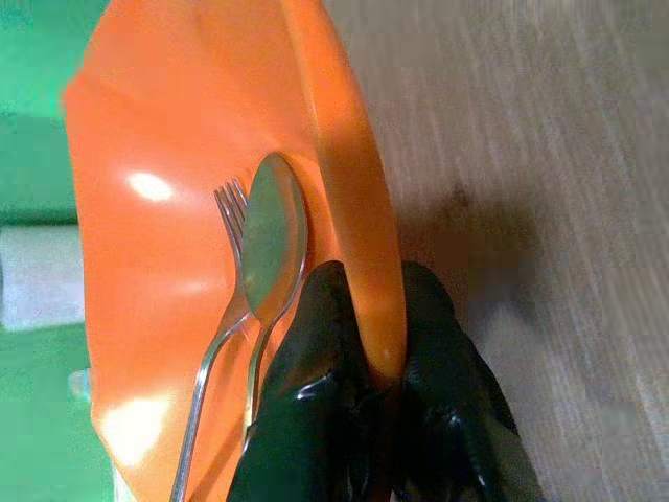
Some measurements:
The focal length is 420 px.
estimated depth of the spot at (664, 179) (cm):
9.3
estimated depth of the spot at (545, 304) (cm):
11.1
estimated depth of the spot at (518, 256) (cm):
11.6
